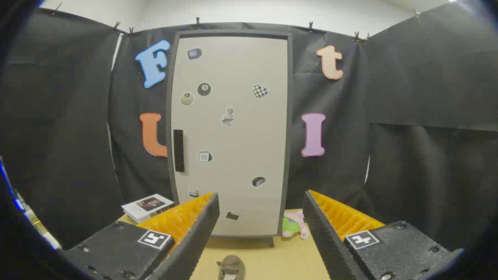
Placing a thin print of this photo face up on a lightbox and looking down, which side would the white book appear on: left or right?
left
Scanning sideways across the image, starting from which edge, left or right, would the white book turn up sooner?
left
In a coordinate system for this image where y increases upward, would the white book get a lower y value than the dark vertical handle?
yes
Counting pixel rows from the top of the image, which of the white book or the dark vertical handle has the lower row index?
the dark vertical handle
